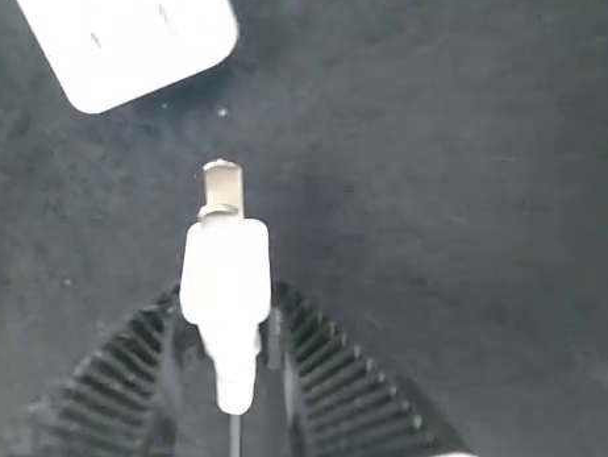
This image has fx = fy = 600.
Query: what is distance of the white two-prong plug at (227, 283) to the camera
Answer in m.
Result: 0.106 m from the camera.
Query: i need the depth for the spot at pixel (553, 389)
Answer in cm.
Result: 15.8 cm.
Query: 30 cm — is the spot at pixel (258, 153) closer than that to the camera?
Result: yes
